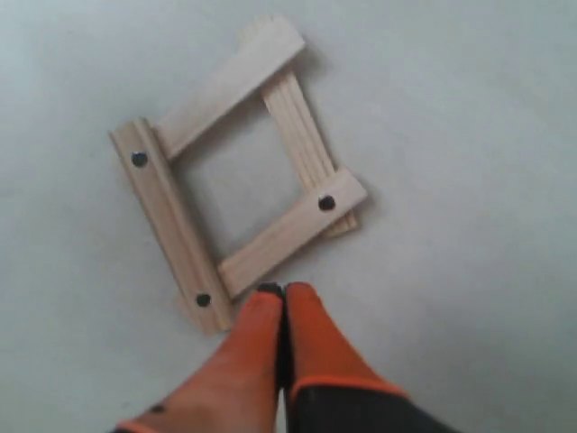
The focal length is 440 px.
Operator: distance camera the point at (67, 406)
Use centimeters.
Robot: Roughly 23.9 centimeters from the viewpoint.
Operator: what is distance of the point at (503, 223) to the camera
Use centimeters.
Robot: About 21.4 centimeters.
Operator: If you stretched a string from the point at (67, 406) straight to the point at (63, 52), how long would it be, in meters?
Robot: Best guess: 0.183 meters.
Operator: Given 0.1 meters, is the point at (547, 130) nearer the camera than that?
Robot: No
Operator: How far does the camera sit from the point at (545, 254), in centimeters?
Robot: Close to 21.4 centimeters.
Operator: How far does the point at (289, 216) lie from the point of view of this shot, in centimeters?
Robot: Around 21.4 centimeters.
